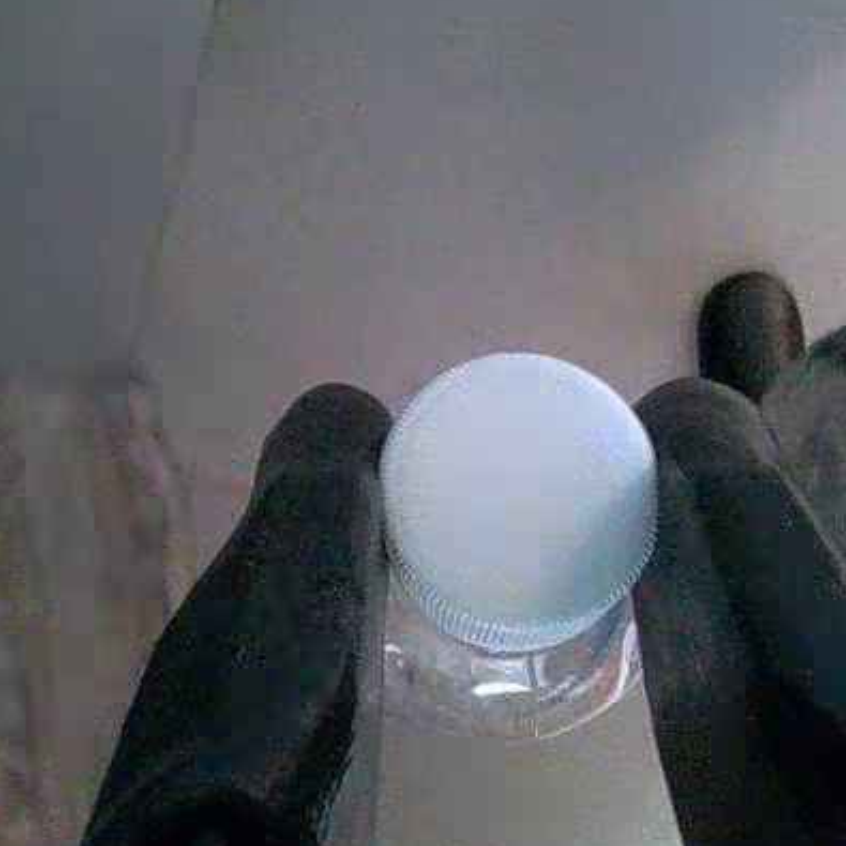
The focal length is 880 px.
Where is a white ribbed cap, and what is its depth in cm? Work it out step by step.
Location: (519, 463)
Edge pixels: (519, 354), (519, 650)
Size in pixels = 650 - 354 = 296 px
Actual size ≈ 2.9 cm
Depth = focal length × actual size / size in pixels = 880 × 2.9 / 296 = 8.6 cm
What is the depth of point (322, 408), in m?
0.092
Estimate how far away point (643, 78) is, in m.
0.589
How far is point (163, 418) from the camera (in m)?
0.649
